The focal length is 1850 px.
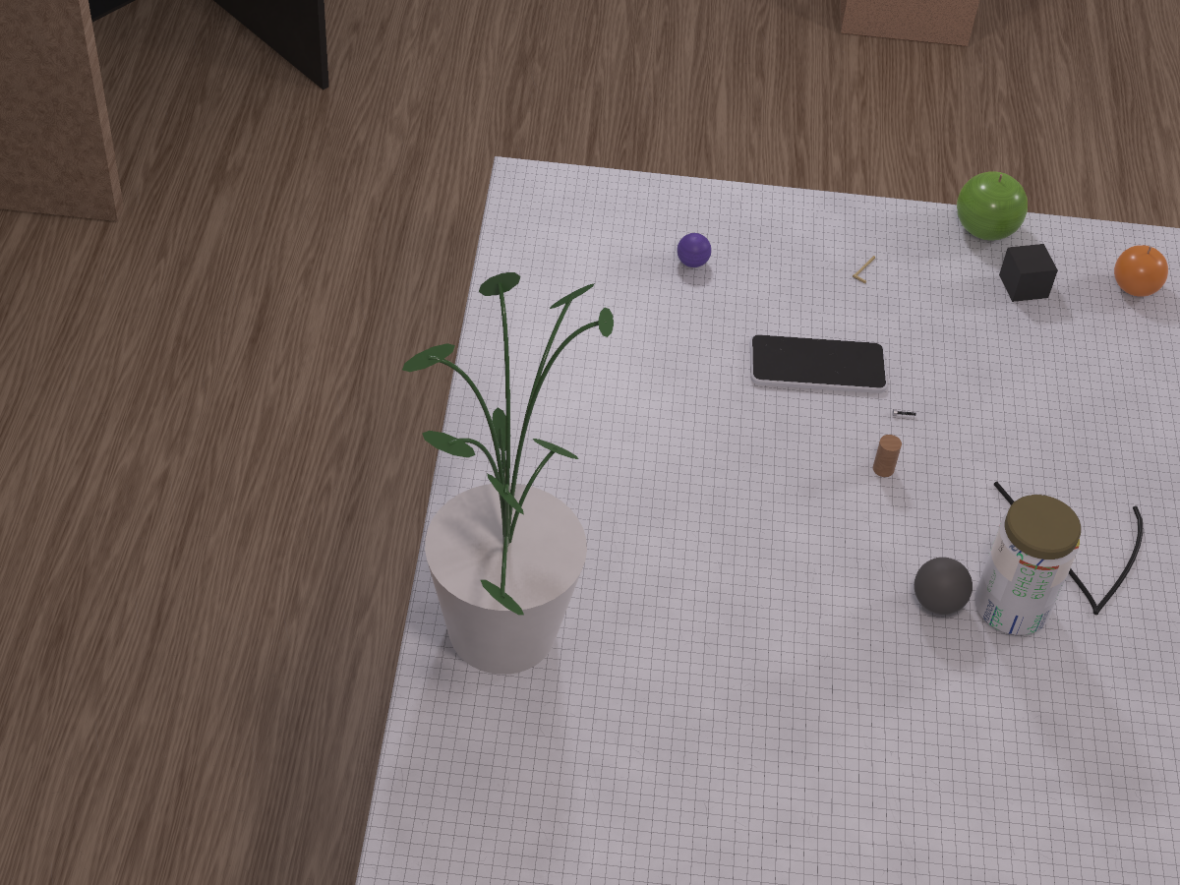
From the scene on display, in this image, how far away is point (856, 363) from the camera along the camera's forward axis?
204.8 centimetres

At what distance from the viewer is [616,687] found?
1.759 m

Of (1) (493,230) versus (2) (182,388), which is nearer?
(1) (493,230)

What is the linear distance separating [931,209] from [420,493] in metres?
0.930

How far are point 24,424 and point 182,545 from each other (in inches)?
13.74

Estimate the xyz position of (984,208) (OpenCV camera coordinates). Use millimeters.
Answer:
(458, -271, 2154)

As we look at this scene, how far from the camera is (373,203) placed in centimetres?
319.7

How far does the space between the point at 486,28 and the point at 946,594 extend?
2052 mm

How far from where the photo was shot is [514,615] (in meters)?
1.654

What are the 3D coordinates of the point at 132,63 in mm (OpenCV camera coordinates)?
(-841, -696, 3407)

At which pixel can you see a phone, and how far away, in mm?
(817, 364), 2044 mm

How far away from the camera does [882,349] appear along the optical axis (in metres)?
2.065

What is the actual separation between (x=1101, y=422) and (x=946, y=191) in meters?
1.355

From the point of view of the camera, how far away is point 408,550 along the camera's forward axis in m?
2.708

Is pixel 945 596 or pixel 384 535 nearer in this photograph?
pixel 945 596

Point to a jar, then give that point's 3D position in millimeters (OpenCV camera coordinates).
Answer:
(1028,564), at (411, 115, 1741)

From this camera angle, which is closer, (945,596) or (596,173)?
(945,596)

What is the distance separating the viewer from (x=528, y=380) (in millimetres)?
2013

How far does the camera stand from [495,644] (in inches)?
67.18
